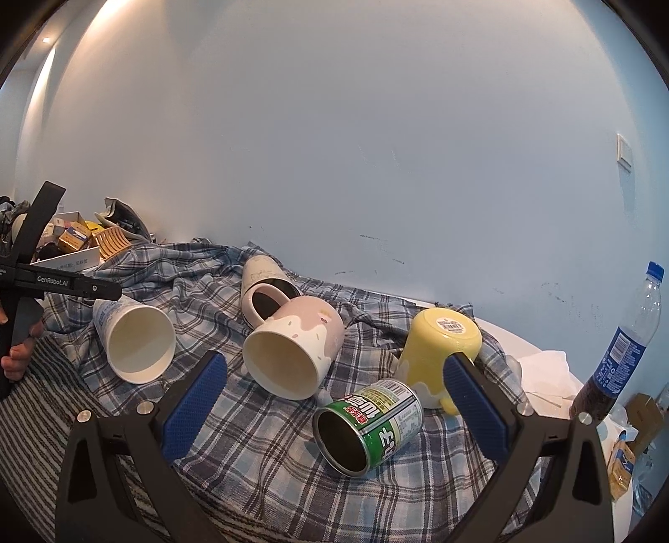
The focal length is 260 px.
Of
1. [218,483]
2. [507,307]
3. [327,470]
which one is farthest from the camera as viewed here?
[507,307]

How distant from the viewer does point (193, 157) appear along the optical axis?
1.682ft

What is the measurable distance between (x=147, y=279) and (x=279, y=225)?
0.296 metres

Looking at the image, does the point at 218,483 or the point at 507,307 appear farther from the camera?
the point at 507,307

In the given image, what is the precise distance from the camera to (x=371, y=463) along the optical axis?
0.469 ft

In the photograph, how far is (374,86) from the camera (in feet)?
1.313

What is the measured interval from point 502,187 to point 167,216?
81.7 cm

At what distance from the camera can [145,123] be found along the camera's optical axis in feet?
1.617

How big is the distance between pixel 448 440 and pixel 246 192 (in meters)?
0.568

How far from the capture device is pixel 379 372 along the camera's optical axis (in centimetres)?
30.3

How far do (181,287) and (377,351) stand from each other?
1.138 ft

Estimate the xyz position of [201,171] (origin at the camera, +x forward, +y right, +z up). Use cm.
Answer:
(52.2, -31.9, 26.1)

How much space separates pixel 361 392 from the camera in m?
0.188

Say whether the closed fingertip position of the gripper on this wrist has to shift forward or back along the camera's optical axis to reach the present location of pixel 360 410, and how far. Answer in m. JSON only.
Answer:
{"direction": "forward", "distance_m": 0.035}

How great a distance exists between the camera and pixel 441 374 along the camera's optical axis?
9.17 inches

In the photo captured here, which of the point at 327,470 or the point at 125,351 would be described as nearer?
the point at 327,470

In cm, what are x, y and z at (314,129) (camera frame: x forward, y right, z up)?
(45.4, -3.7, 30.1)

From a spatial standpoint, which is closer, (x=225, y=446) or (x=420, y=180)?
(x=225, y=446)

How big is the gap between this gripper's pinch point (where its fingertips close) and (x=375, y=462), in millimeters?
97

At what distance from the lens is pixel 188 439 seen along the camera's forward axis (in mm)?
65

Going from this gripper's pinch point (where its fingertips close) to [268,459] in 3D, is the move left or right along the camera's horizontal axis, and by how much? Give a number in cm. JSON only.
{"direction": "left", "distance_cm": 5.5}

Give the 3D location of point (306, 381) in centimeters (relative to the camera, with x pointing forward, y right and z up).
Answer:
(22.8, -2.5, -9.7)

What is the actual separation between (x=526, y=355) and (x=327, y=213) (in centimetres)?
48.3

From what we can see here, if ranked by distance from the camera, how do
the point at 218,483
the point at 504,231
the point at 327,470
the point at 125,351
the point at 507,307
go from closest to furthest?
the point at 218,483
the point at 327,470
the point at 125,351
the point at 504,231
the point at 507,307

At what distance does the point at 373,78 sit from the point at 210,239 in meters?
0.521

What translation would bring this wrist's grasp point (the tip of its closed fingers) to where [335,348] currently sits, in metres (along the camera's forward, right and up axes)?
(0.123, 0.001, -0.033)

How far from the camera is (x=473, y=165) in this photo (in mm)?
420
